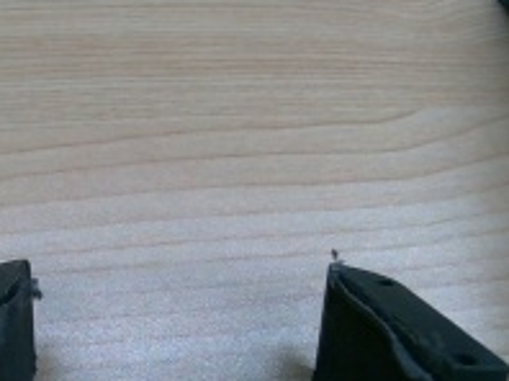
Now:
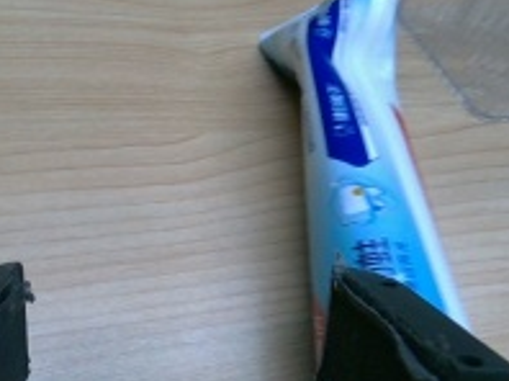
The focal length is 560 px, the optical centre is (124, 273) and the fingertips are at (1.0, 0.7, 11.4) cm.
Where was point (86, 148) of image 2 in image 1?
[261, 126]
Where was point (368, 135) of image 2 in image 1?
out of view
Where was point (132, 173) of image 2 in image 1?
[328, 164]
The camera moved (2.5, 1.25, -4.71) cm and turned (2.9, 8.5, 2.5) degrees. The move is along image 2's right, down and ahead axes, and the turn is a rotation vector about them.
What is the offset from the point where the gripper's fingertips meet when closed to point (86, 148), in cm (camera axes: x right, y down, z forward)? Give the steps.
Same point in image 1: (261, 126)
Lens distortion: small
With the camera's turn undone = (261, 126) rotated by (-2.9, -8.5, -2.5) degrees = (169, 155)
Parallax in x = 169 − 86 = 83 px
Pixels from centre = 169 − 124 = 45 px
Depth = (focal length × move right − pixels from centre × move ahead) ÷ parallax = (560 × 2.5 − 45 × (-4.71)) ÷ 83 = (1400 − (-211.95)) ÷ 83 = 1611.95 ÷ 83 = 19.4 cm
Right of the camera = (x − centre x) × depth ÷ focal length = (86 − 124) × 19.4 ÷ 560 = -1.3 cm
Down from the camera = (y − centre y) × depth ÷ focal length = (148 − 273) × 19.4 ÷ 560 = -4.3 cm
Offset = (right, down, depth) − fingertips = (-1.3, -4.3, 19.4) − (1.0, 0.7, 11.4) = (-2.3, -5.0, 8.0) cm
Between the fingers? no
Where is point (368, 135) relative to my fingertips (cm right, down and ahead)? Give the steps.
Same point in image 1: out of view, so can't triangulate
Estimated depth ≈ 15.6 cm
Right of the camera = (x − centre x) × depth ÷ focal length = (368 − 124) × 15.6 ÷ 560 = 6.8 cm
Down from the camera = (y − centre y) × depth ÷ focal length = (135 − 273) × 15.6 ÷ 560 = -3.8 cm
Offset = (right, down, depth) − fingertips = (6.8, -3.8, 15.6) − (1.0, 0.7, 11.4) = (5.8, -4.5, 4.2) cm
Between the fingers? no
